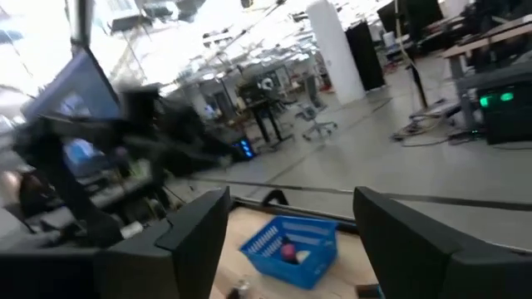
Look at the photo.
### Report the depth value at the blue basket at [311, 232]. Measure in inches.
19.7 inches

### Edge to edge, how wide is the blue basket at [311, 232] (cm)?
16.6 centimeters

